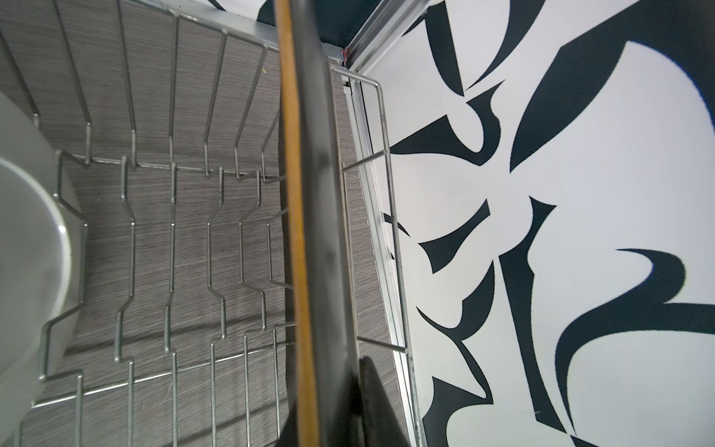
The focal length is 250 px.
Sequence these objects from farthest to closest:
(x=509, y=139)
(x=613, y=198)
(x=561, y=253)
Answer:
(x=509, y=139) → (x=561, y=253) → (x=613, y=198)

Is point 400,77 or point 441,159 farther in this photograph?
point 400,77

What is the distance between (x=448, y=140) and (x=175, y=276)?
0.319 m

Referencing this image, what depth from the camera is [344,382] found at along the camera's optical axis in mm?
62

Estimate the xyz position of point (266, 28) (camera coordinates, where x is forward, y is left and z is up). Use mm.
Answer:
(318, 95, 236)

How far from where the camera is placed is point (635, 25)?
0.179 m

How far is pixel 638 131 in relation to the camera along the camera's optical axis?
0.600ft

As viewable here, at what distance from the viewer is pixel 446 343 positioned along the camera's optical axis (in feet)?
1.125

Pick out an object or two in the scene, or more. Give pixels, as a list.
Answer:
- dark plate [321,232]

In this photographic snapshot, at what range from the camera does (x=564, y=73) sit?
21.2cm

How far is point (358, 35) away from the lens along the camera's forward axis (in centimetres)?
36.9

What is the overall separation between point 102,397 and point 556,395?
390 millimetres

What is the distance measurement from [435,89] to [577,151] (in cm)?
16.4

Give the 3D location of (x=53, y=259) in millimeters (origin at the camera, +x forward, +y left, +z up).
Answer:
(142, 164, -17)

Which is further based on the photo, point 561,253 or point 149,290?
point 561,253

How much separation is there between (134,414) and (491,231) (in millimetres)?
357

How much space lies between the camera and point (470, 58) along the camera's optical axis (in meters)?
0.274

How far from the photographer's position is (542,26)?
221 millimetres
